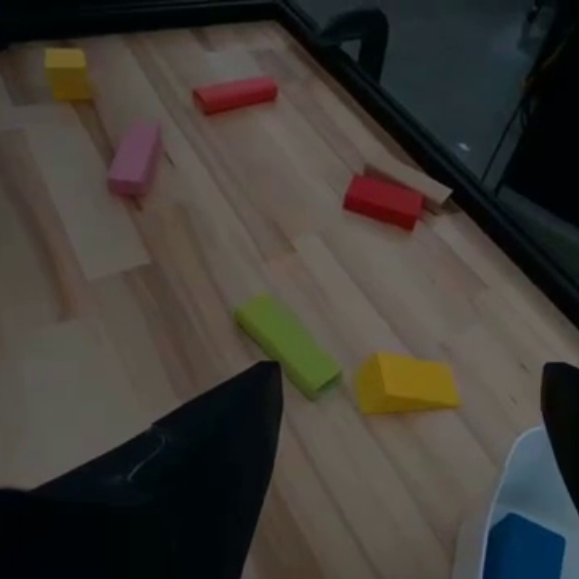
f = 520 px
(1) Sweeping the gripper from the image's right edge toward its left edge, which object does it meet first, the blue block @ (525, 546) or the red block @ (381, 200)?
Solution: the blue block
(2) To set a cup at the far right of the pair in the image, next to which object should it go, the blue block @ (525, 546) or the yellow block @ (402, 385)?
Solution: the blue block
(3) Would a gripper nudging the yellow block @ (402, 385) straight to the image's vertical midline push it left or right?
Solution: left
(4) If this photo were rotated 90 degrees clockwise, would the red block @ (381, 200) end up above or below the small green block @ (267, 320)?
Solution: below
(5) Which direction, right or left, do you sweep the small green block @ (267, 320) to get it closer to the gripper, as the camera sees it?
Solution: right
